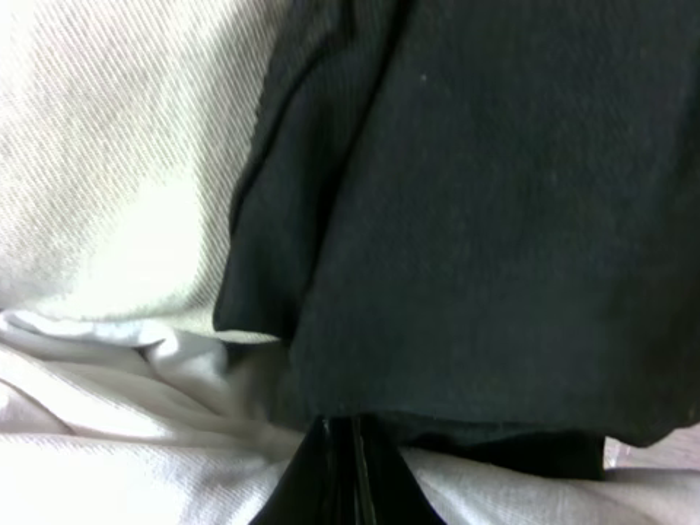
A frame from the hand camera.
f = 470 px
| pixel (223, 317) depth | 80 mm |
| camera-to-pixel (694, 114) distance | 65 mm |
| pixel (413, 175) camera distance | 69 mm |
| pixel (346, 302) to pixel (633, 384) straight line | 52 mm |
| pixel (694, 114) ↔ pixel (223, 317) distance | 77 mm |
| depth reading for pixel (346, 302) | 76 mm |
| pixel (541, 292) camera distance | 74 mm |
